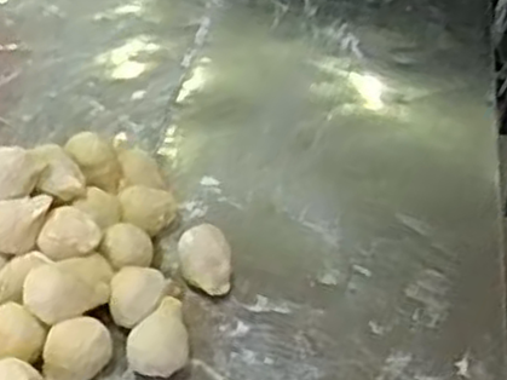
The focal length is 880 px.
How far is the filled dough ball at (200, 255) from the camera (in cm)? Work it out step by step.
Edges: (209, 223), (210, 296)
Real size ~ 5.2 cm
Size in the image = sqrt((210 - 209)**2 + (296 - 223)**2) = 73 px
Distance = focal length * real size / size in the image = 880 * 5.2 / 73 = 62.7 cm
